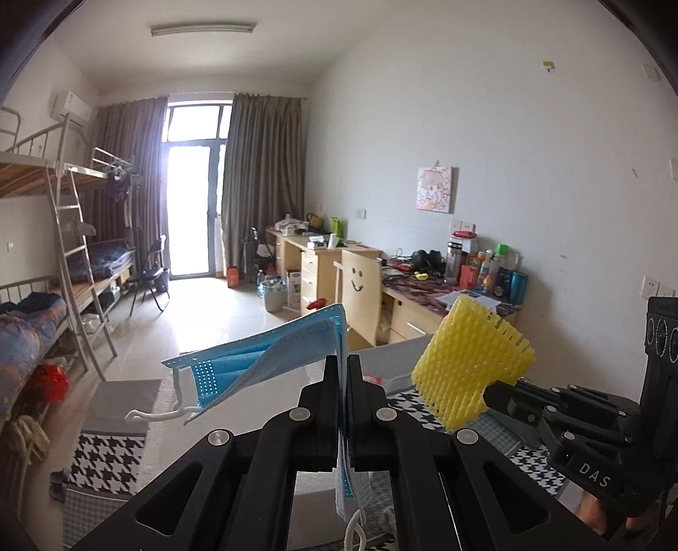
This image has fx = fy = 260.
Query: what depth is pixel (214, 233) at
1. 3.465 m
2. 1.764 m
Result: 1
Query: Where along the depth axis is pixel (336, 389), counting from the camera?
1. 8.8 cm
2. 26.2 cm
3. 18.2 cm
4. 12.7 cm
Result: 1
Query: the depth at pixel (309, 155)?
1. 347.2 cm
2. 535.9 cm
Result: 1
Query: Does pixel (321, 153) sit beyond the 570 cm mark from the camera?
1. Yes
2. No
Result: 2
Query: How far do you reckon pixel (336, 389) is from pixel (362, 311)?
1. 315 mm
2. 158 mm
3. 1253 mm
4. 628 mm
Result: 3
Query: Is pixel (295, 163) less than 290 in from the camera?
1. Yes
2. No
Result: 1
